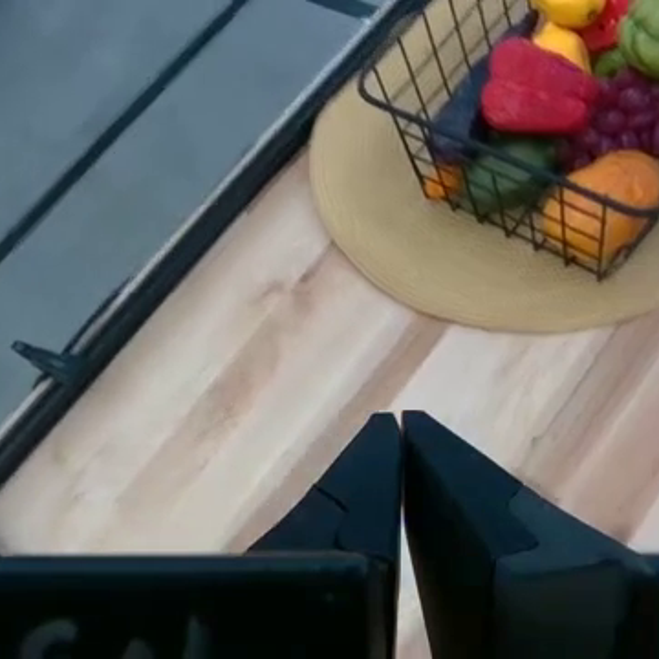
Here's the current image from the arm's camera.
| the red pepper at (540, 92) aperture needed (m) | 0.073 |
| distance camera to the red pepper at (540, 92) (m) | 0.402 |
